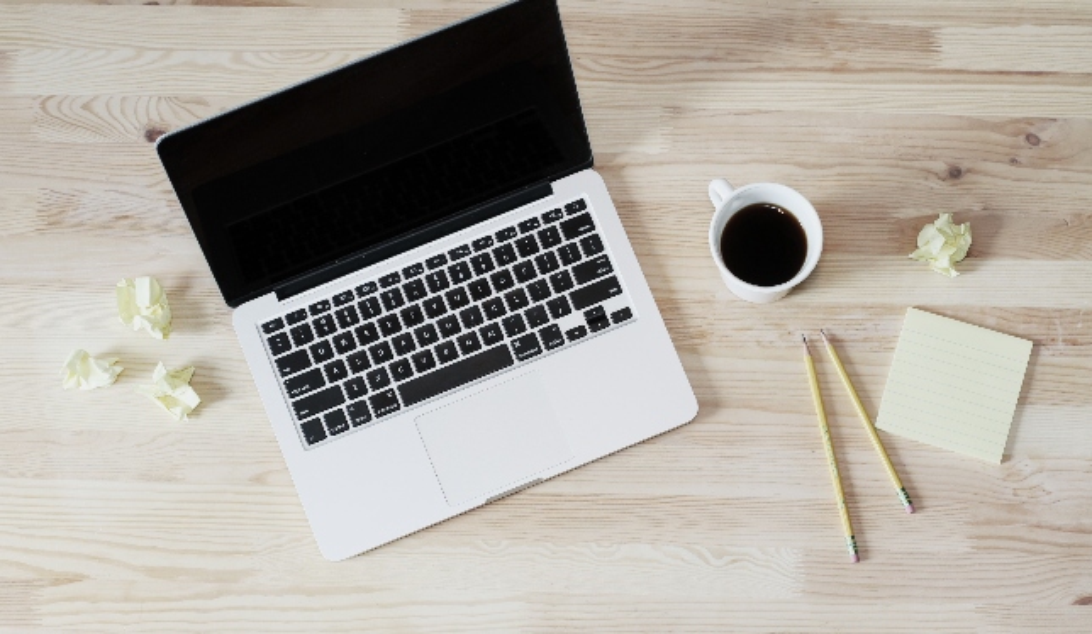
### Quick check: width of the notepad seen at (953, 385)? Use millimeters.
It's about 101mm across.

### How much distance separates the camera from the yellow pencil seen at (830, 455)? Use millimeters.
1291mm or so.

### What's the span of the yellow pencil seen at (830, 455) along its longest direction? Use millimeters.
around 182mm

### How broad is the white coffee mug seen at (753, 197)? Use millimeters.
88mm

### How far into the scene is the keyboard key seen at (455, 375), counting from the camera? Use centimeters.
128.7cm or so.

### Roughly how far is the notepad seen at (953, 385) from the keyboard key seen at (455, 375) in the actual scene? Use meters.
Estimated: 0.392m.

